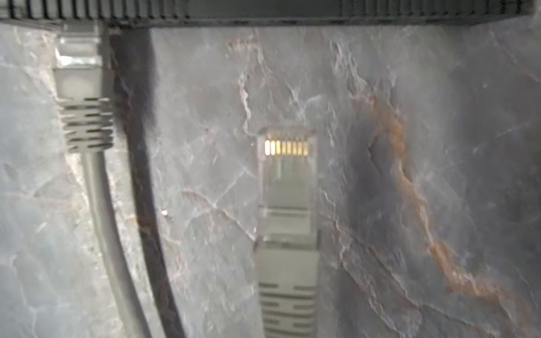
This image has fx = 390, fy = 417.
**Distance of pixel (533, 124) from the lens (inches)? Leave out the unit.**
5.1

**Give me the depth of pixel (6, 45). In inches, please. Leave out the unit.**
4.9

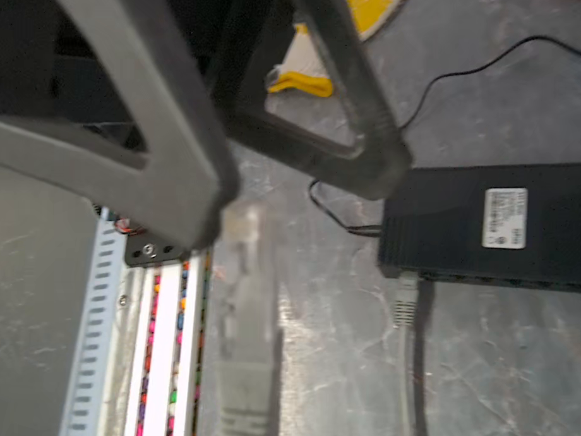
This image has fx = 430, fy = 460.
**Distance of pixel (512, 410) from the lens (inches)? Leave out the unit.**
9.8

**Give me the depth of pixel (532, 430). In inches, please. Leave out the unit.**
9.5

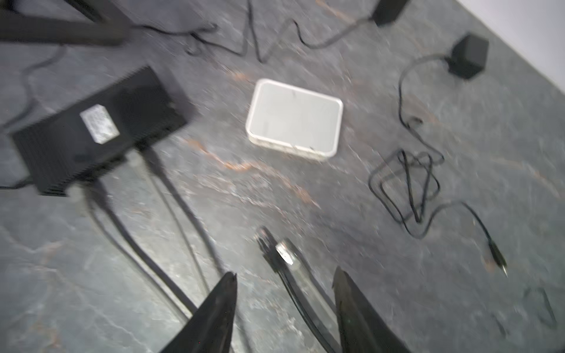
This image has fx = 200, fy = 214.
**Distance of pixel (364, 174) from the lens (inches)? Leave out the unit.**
9.7

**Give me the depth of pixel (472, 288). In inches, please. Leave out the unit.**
9.2

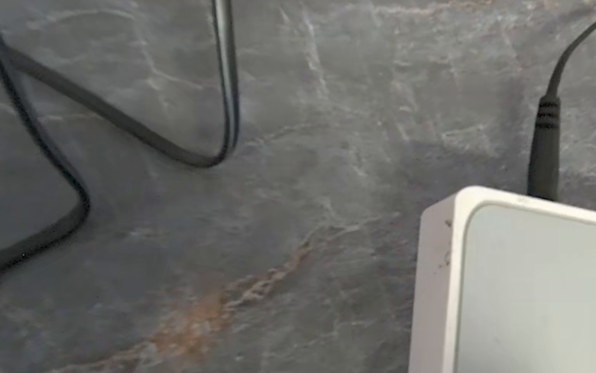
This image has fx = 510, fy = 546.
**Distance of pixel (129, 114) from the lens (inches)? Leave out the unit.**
5.1

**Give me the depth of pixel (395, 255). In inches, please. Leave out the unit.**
5.1

